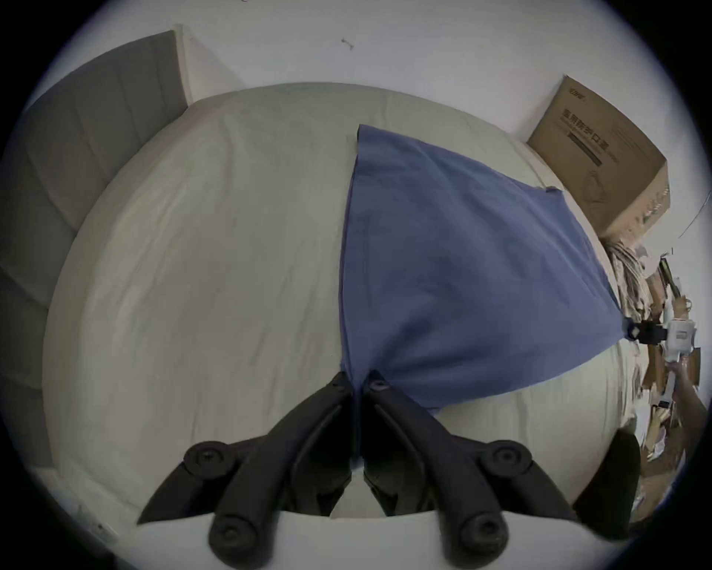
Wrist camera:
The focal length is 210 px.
The distance from the camera to the point at (372, 339) is 15.3 centimeters.
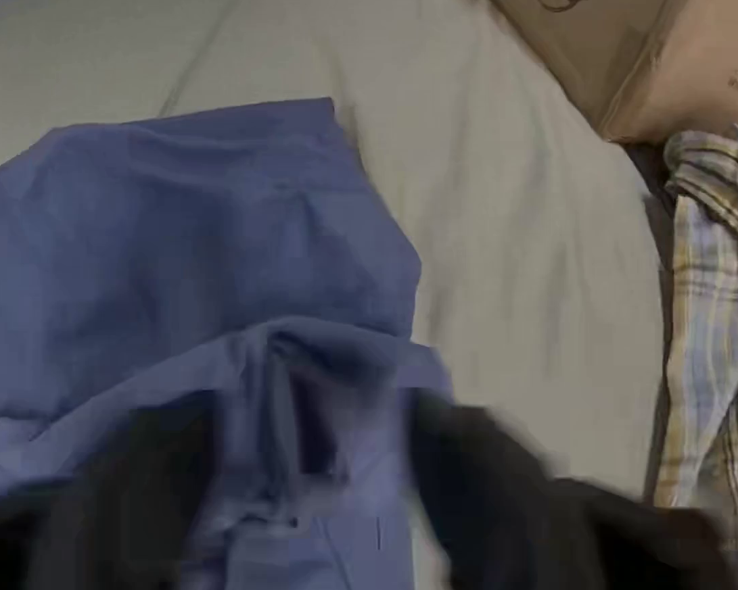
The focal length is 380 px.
The distance from the camera to the point at (462, 47) is 31.3 centimeters.
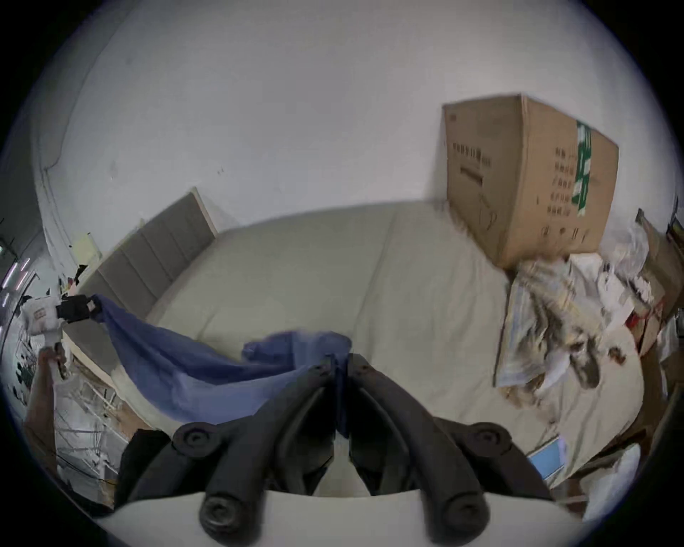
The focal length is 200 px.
The distance from the camera to the point at (251, 215) is 117.3 centimeters.
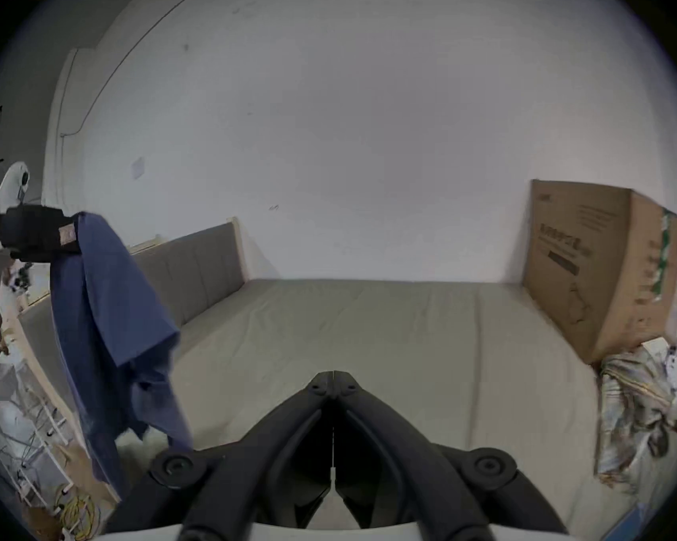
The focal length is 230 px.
The distance from the camera to the point at (190, 218) is 127.7 centimeters.
